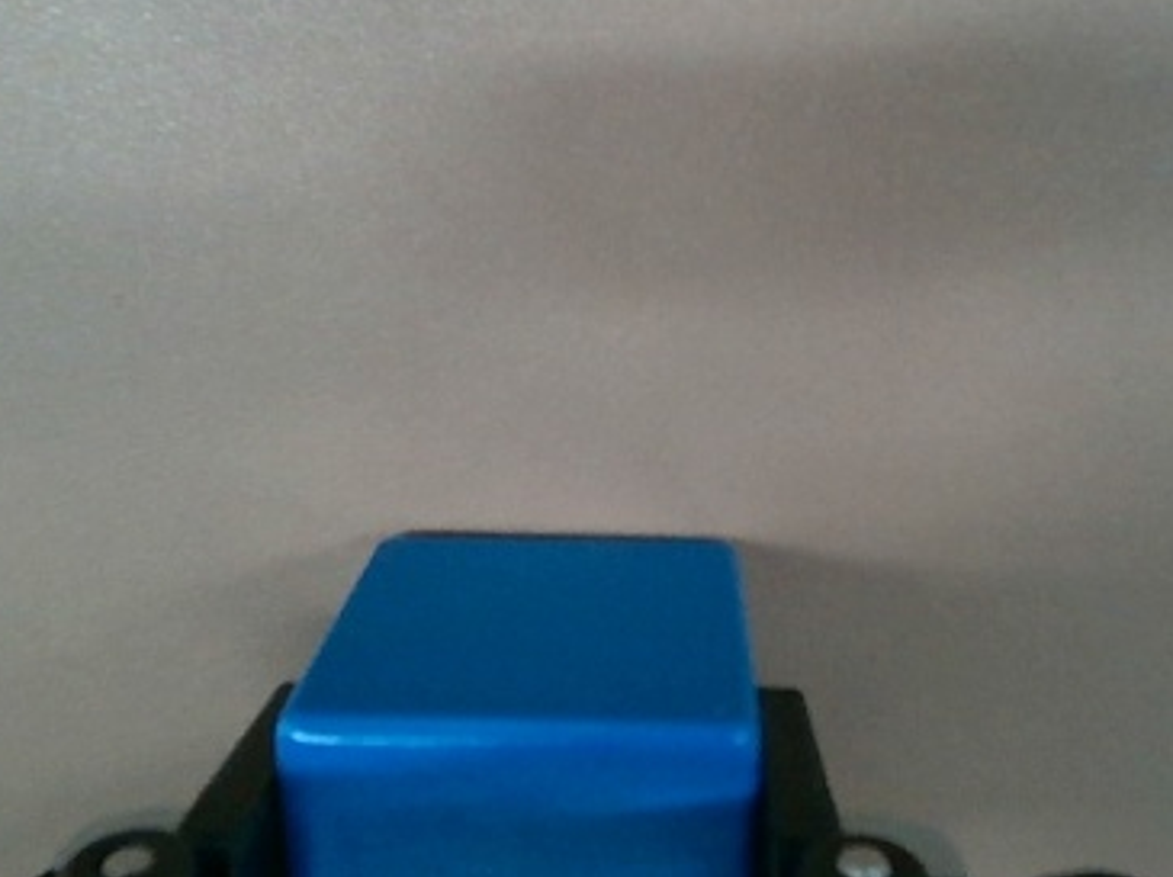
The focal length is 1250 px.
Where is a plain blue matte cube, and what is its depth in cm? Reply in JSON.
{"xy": [515, 730], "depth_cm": 12.5}
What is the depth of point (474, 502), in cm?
17.1
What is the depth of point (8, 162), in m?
0.164
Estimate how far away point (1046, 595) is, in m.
0.169
